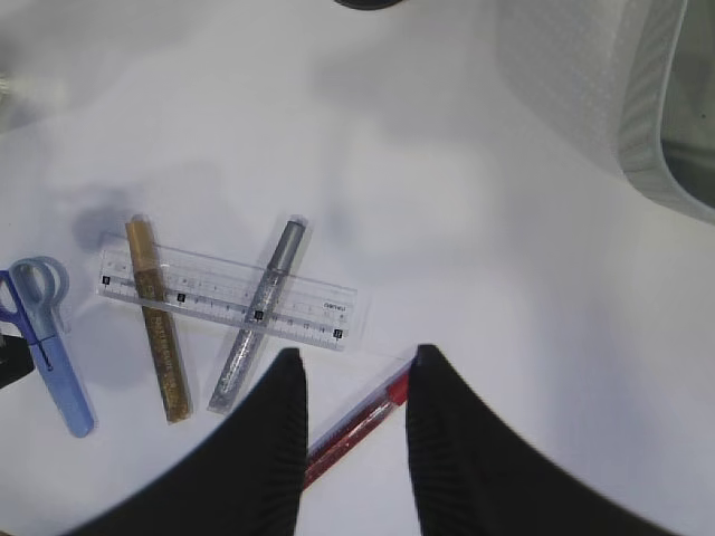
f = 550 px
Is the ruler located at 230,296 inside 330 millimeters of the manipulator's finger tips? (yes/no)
yes
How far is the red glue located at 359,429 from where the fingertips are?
231 millimeters
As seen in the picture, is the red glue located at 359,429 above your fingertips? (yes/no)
no
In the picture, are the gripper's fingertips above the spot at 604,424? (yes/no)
yes
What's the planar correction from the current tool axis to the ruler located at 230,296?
74 millimeters left and 98 millimeters down
